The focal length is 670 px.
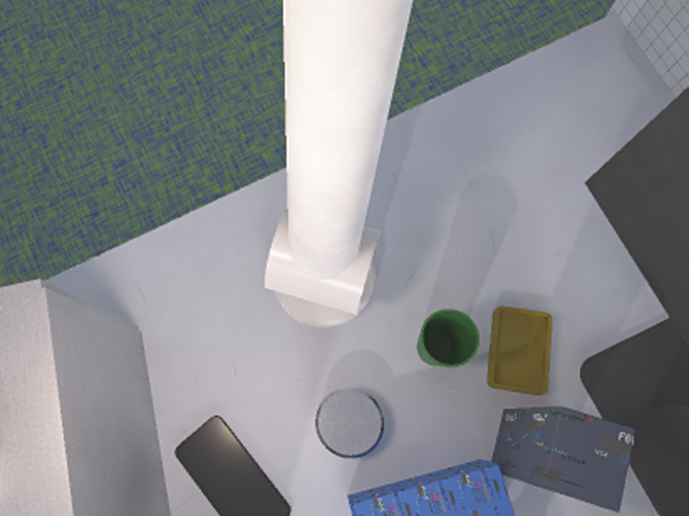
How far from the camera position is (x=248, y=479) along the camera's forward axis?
32.96 inches

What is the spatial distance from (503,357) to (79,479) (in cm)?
54.4

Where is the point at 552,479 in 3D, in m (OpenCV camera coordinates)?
(0.191, 0.206, 0.644)

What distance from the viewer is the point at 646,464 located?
0.853 metres

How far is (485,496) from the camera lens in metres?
0.758

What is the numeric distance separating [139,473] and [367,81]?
0.532m

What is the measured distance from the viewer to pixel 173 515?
0.833 metres

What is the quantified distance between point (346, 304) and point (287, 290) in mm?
71

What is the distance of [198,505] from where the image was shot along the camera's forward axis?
0.836 m

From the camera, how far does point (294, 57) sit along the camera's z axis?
430 millimetres

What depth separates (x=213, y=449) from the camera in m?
0.844

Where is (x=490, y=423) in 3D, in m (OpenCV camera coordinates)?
(0.183, 0.209, 0.869)

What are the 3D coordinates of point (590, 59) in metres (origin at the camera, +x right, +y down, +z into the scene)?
(0.351, -0.285, 0.991)

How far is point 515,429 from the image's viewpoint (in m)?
0.792

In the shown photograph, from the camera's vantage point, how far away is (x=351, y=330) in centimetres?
89.2
